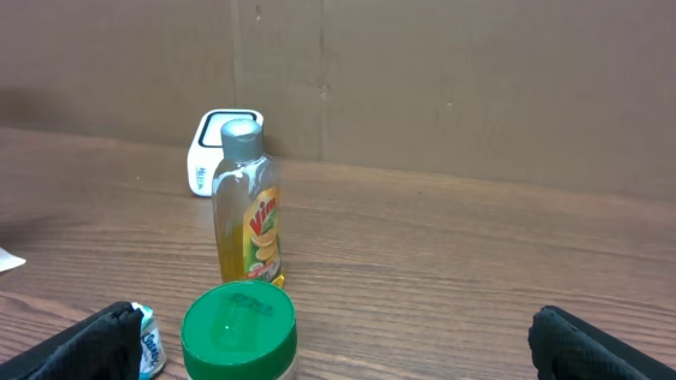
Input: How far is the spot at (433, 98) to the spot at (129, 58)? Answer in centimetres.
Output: 52.0 cm
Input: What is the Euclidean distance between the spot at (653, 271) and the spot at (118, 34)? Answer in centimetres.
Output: 83.1 cm
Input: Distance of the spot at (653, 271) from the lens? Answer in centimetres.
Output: 41.2 cm
